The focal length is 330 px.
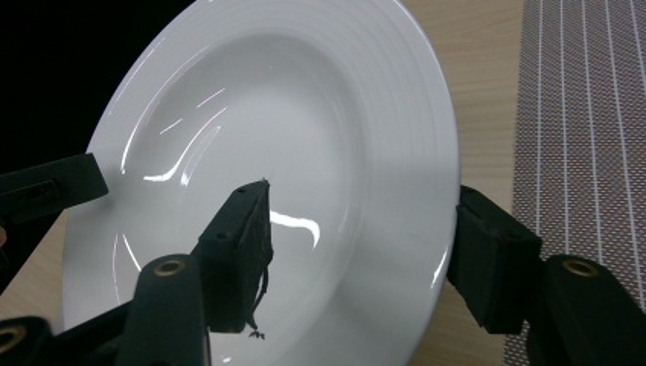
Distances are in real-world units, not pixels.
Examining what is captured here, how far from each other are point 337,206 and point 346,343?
5.2 centimetres

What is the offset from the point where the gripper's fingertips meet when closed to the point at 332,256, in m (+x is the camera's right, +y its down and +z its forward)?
(-0.005, 0.018, -0.002)

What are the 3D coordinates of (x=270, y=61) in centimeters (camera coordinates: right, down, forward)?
(-2.5, -5.8, 15.8)

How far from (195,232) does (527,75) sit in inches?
9.53

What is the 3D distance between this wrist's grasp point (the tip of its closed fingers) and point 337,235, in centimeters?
1.4

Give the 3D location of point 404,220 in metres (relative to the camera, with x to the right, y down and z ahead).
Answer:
(0.021, 0.010, 0.085)

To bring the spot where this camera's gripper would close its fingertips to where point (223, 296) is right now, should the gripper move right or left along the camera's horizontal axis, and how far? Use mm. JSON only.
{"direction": "left", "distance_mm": 30}

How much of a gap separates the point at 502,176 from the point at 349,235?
144 millimetres

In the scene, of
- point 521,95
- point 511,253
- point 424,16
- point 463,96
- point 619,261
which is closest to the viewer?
point 511,253

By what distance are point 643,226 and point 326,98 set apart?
0.537 ft

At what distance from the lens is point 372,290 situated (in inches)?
3.30

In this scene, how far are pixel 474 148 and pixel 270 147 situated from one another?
138mm

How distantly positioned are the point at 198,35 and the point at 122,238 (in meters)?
0.117

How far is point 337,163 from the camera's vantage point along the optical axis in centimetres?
12.9

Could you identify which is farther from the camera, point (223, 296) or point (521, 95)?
point (521, 95)

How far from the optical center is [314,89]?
0.459ft

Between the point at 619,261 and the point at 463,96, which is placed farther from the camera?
the point at 463,96

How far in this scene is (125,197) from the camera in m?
0.186

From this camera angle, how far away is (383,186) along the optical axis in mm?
91

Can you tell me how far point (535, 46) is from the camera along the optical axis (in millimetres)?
242

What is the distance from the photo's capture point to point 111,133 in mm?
193

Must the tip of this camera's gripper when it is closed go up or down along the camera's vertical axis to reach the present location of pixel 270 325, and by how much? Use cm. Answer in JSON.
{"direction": "down", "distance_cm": 4.2}

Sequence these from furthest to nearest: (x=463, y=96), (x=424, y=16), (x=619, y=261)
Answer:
(x=424, y=16)
(x=463, y=96)
(x=619, y=261)

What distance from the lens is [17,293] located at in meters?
0.359

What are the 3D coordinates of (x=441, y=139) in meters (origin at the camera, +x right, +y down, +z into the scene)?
(0.030, -0.011, 0.085)

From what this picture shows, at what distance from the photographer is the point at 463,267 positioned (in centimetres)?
8.0

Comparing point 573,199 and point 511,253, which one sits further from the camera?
point 573,199
